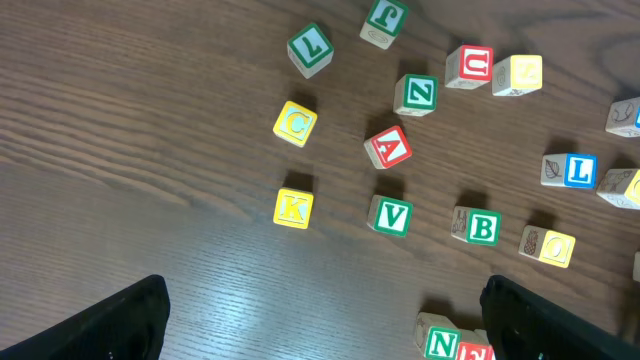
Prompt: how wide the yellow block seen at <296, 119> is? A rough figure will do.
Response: ~3 cm

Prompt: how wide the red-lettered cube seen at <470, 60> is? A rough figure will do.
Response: ~4 cm

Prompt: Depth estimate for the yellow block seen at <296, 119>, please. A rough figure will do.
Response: ~28 cm

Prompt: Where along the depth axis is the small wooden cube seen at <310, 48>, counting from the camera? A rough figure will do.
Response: ~28 cm

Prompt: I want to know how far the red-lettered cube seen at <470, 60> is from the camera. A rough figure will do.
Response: ~29 cm

